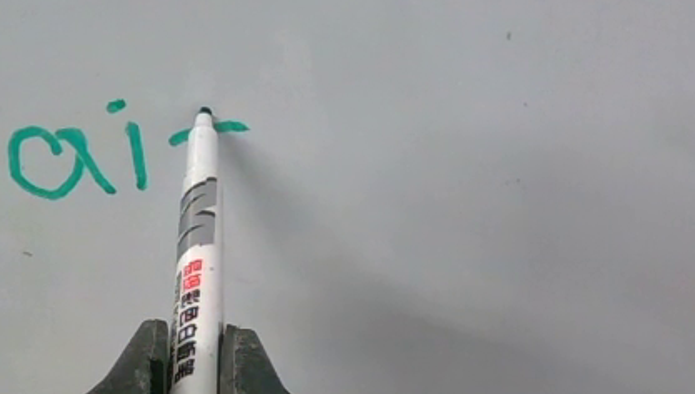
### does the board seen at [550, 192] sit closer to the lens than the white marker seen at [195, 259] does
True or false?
false

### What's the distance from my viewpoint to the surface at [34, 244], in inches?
Approximately 8.3 inches.

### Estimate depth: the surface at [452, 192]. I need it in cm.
Close to 22.6 centimeters.

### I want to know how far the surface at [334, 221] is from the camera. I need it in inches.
It's roughly 8.8 inches from the lens.

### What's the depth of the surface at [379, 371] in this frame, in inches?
It's about 10.2 inches away.

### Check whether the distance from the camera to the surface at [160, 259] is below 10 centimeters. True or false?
false

